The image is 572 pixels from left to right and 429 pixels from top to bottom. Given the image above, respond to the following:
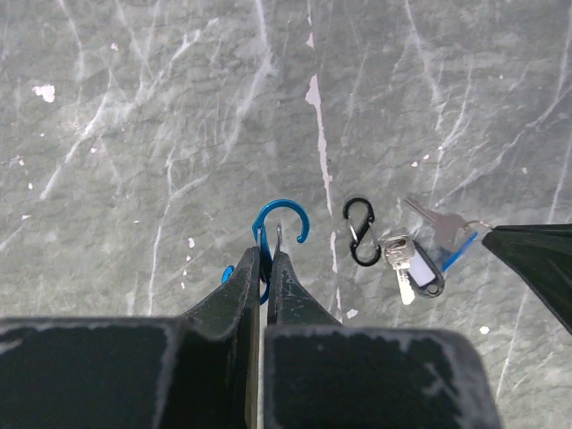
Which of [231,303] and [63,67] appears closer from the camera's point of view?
[231,303]

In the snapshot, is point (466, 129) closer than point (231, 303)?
No

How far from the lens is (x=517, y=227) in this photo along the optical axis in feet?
0.68

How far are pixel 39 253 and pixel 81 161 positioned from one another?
68 mm

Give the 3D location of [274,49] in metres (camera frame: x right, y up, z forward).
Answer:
(-0.007, 0.117, 0.245)

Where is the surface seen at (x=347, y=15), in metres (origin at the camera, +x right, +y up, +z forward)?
(0.045, 0.145, 0.250)

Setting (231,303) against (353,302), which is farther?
(353,302)

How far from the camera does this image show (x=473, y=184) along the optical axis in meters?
0.27

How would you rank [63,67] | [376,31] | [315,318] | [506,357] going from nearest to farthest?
1. [315,318]
2. [63,67]
3. [376,31]
4. [506,357]

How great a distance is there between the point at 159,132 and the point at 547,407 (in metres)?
0.38

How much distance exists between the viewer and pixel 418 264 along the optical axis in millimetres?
261

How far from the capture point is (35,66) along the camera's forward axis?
22.5 cm

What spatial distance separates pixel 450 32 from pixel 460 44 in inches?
0.47

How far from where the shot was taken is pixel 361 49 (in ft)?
0.83

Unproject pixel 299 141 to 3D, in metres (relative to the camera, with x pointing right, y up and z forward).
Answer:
(0.010, 0.054, 0.251)

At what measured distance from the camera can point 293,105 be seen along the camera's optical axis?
9.80 inches

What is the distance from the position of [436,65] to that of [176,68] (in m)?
0.19

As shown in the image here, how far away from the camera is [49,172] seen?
0.23 meters

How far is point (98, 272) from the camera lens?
0.24m

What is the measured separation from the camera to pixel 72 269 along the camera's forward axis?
0.773 feet

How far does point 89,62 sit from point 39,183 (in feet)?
0.29

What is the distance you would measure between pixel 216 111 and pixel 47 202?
12.8 centimetres

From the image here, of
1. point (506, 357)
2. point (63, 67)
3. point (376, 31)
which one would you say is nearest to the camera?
point (63, 67)
